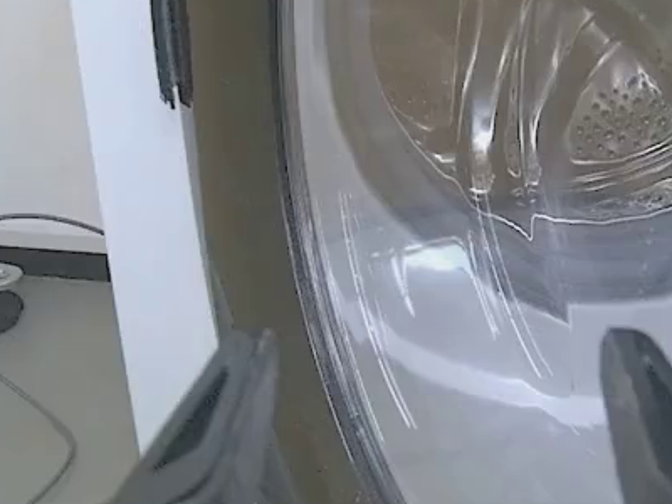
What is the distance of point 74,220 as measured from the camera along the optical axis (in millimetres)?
1184

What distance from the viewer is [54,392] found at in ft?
3.22

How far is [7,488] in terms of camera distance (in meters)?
0.85

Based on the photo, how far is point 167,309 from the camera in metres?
0.55

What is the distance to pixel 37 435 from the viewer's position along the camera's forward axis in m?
0.92

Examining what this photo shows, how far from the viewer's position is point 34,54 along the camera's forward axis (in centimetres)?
108.3

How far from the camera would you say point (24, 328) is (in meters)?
1.11

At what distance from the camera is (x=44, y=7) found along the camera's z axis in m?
1.05

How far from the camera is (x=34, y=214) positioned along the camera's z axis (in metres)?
1.19
